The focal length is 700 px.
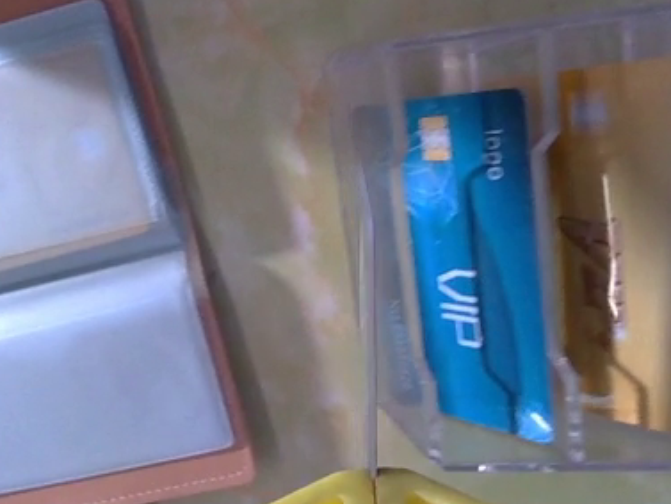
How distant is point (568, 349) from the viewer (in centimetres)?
17.2

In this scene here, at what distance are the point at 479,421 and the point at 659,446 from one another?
44 millimetres

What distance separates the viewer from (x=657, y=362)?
15.7 centimetres

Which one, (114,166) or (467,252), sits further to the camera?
(114,166)

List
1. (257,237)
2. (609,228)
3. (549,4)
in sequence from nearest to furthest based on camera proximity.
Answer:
(609,228)
(549,4)
(257,237)

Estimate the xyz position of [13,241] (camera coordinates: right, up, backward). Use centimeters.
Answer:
(-9.2, 0.3, -20.0)

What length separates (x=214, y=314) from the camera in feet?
0.69

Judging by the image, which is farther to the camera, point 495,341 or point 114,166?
point 114,166

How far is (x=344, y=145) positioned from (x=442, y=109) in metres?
0.04

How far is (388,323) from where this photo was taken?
203 millimetres

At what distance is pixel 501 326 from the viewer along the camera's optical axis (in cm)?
16.8

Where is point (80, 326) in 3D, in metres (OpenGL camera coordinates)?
(-0.074, -0.022, -0.205)

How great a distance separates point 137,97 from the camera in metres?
0.20

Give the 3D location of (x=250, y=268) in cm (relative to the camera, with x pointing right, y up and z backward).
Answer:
(-2.5, -0.5, -21.0)

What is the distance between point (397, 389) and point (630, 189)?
0.09m

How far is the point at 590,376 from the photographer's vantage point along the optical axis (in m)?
0.17

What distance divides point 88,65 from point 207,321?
0.261ft

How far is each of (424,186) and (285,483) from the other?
0.11m

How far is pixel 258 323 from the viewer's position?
213mm

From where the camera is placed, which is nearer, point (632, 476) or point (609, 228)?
point (609, 228)

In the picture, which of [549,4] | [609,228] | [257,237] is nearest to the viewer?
[609,228]

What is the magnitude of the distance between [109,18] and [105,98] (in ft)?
0.07

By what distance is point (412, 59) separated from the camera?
192 millimetres
